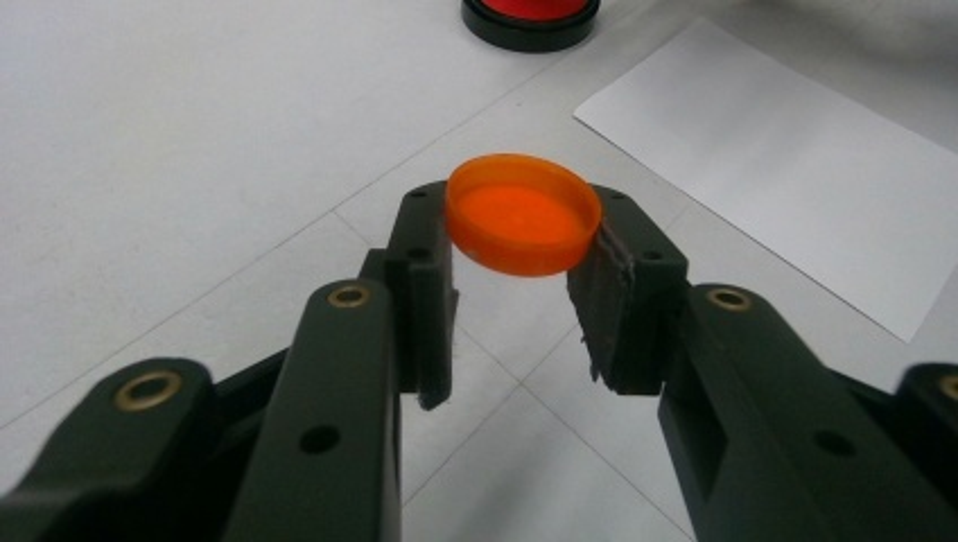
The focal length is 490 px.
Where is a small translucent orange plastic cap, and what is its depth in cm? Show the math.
Pixel: (523, 211)
Opposite edges: (446, 215), (602, 215)
Apparent size = 602 − 446 = 156 px
Actual size ≈ 3.2 cm
Depth = focal length × actual size ÷ apparent size = 490 × 3.2 ÷ 156 = 10.1 cm
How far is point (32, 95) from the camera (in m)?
0.20
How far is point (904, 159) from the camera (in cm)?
20.2
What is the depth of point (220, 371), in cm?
14.1
